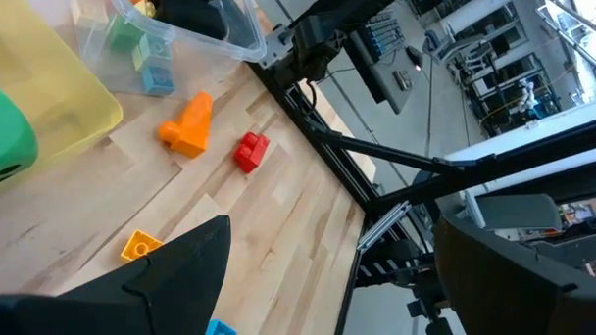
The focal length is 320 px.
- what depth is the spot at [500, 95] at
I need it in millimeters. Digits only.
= 4540
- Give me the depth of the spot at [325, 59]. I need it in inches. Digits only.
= 22.3
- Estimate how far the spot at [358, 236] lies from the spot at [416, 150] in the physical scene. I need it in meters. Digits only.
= 3.006
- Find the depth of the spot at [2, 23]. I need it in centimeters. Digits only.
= 32.1
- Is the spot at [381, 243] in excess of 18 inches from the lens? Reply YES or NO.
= YES
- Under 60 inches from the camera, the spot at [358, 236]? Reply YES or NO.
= YES
